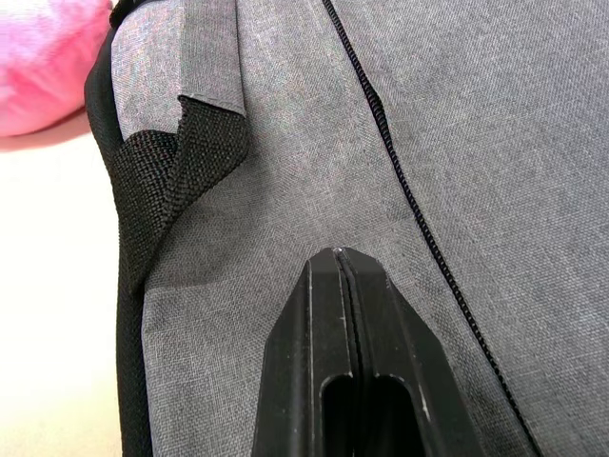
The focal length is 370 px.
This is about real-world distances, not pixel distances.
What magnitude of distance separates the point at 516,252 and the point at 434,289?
21mm

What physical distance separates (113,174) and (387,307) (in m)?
0.09

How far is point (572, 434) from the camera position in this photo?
0.07 m

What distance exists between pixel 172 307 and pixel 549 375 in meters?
0.09

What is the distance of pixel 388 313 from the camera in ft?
0.22

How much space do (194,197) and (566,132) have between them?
10.0 cm

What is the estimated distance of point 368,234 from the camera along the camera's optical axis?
0.10 metres

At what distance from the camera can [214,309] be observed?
99mm

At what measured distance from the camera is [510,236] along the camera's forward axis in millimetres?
90

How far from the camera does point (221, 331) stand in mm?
96

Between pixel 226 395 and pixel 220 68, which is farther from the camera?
pixel 220 68

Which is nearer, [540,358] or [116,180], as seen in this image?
[540,358]

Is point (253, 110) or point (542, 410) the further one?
point (253, 110)

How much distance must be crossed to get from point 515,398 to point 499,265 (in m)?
0.03

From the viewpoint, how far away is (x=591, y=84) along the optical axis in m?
0.10

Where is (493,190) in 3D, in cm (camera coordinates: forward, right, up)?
(9.6, 4.9, 0.9)

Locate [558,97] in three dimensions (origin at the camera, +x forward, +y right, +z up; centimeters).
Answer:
(10.1, 6.9, 3.5)

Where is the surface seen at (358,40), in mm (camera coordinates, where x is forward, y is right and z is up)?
(123, 18, 61)

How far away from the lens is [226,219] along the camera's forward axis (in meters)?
0.11

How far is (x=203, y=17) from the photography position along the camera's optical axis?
136mm
